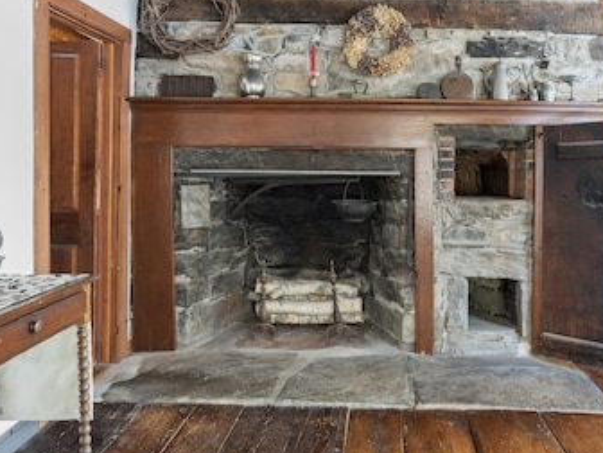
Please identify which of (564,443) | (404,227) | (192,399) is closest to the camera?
(564,443)

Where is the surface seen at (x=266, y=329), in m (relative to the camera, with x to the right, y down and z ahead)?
(-0.21, 0.65, 3.65)

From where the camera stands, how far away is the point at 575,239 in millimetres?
2916

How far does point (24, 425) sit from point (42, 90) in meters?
1.37

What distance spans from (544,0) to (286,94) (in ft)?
5.42

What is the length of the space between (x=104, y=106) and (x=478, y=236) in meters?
2.23

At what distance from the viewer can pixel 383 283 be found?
3.46 meters

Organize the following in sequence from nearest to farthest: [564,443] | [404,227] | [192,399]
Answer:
[564,443]
[192,399]
[404,227]

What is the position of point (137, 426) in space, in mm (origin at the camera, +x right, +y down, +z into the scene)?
(-678, 834, 2503)

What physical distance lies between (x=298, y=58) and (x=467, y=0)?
1.06 meters

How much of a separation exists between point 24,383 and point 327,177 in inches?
76.9

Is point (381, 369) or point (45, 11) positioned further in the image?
point (381, 369)

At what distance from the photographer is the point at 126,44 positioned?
3143 mm

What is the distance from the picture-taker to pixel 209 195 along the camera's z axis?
3.46m

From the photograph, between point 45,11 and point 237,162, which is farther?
point 237,162

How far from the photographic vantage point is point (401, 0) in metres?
3.08

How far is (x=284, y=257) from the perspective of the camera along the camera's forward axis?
4.02m

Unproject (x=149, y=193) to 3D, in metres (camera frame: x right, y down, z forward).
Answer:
(-0.86, -0.21, 3.26)

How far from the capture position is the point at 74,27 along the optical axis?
273 centimetres

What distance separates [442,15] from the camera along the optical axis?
3048 millimetres

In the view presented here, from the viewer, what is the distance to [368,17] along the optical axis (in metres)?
3.02

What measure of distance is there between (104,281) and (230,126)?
110 cm

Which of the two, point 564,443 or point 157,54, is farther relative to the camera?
point 157,54
